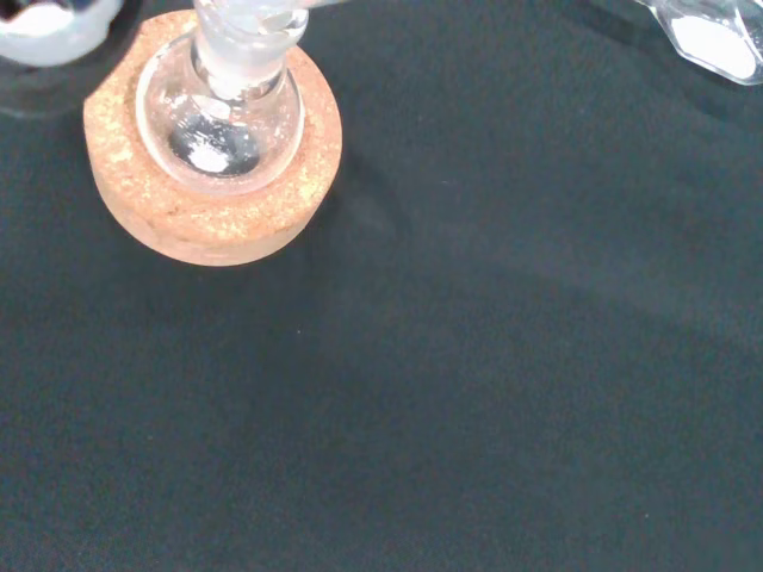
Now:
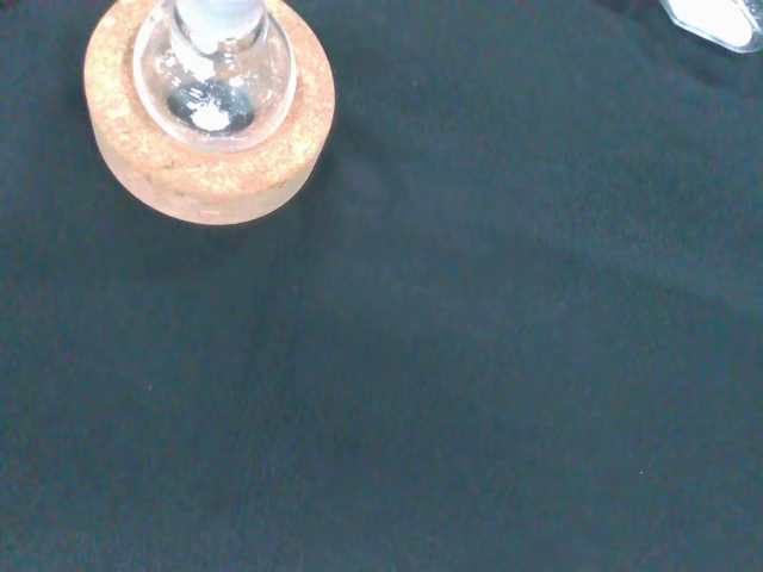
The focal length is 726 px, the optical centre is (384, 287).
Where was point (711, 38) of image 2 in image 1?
[715, 70]
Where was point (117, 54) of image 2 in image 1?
[118, 94]
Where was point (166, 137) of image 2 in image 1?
[169, 180]
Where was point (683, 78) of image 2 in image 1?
[687, 110]
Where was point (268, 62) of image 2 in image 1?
[278, 106]
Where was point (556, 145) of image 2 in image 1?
[561, 180]
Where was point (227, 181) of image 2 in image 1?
[232, 227]
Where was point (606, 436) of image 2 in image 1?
[612, 479]
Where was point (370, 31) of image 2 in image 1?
[374, 63]
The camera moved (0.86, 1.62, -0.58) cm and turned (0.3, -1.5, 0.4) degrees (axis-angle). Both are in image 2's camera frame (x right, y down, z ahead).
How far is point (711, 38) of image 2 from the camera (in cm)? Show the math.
Match in image 1: (715, 70)
Lens distortion: small
Without the rotation = (715, 70) rotated by (-0.3, 1.5, -0.4) degrees = (736, 69)
Shift in y = 69 - 38 = 31 px
Pixels from centre = 69 - 287 = -218 px
Depth = (focal length * move down - pixels from centre * move ahead) / shift = (726 * 1.62 - (-218) * (-0.58)) / 31 = (1176.12 - 126.44) / 31 = 1049.68 / 31 = 33.9 cm
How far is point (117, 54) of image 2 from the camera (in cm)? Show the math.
Match in image 1: (118, 94)
Lens distortion: small
Without the rotation = (118, 94) rotated by (-0.3, 1.5, -0.4) degrees = (138, 102)
Shift in y = 102 - 54 = 48 px
Pixels from centre = 102 - 287 = -185 px
Depth = (focal length * move down - pixels from centre * move ahead) / shift = (726 * 1.62 - (-185) * (-0.58)) / 48 = (1176.12 - 107.3) / 48 = 1068.82 / 48 = 22.3 cm
